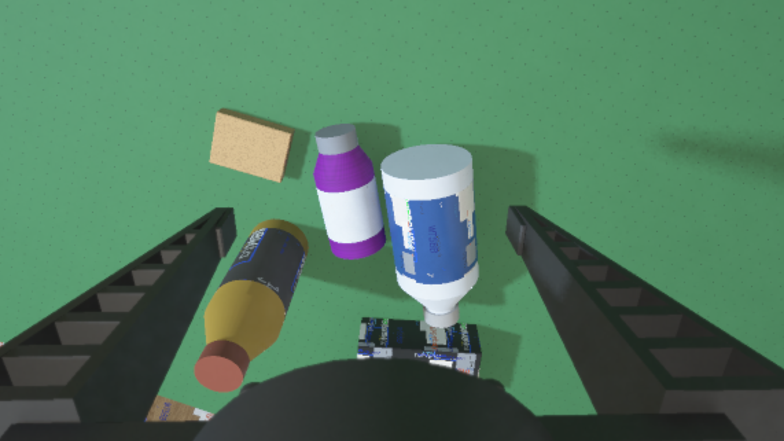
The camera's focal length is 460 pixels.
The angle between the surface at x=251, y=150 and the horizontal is 0°.
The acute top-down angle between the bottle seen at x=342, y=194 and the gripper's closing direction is 81°.
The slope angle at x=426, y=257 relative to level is 12°.
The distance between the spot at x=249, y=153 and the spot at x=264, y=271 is 3.6 inches.
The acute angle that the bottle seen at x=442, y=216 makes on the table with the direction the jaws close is 82°.
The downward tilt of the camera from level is 60°.
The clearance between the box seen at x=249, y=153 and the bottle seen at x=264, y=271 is 1.6 inches.
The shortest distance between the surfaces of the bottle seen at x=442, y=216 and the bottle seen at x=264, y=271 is 3.0 inches.
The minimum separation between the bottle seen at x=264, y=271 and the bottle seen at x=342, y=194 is 1.1 inches.
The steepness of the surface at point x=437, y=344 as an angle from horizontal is 89°.
